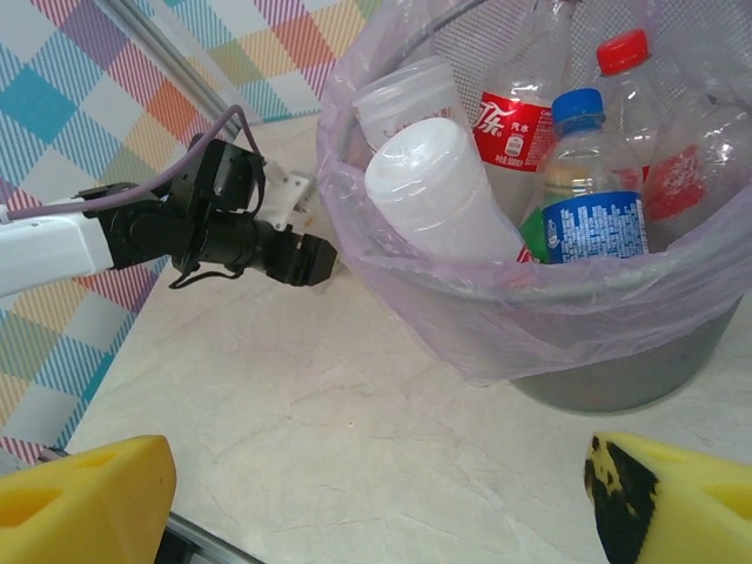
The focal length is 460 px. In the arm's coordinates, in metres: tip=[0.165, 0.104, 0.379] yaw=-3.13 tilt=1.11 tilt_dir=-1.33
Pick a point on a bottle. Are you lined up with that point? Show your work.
Bottle: at (589, 173)
Going straight down, the gripper lands at: (572, 558)
Offset right in the picture ≈ 0.077 m
Offset up in the picture ≈ 0.186 m
Picture right, in the arm's axes = (cos(yaw), sin(yaw)) = (cos(-3.13), sin(-3.13)) = (-1.000, -0.012)
Picture up, in the arm's axes = (-sin(yaw), cos(yaw)) = (0.012, -1.000)
Move = offset right × picture right + offset up × picture up = 0.077 × (-1.000, -0.012) + 0.186 × (0.012, -1.000) = (-0.075, -0.187) m
Target = tip + move = (0.165, 0.104) + (-0.075, -0.187) = (0.090, -0.083) m
Length of the move = √((-0.075)² + (-0.187)²) = 0.201 m
Lined up (within 0.02 m)? 0.201 ≥ 0.02, so no
